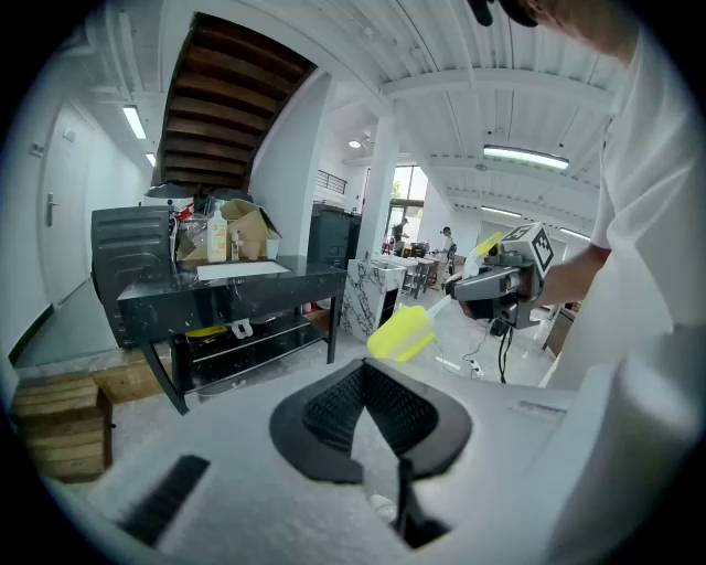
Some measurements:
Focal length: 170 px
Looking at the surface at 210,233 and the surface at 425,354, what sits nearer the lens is the surface at 210,233.
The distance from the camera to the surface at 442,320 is 249 cm.
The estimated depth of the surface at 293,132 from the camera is 139 cm.
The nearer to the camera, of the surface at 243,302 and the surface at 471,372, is the surface at 243,302.
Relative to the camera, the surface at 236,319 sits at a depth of 56 cm.
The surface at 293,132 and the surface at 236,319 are 195 cm apart.
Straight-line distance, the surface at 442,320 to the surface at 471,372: 117 cm.
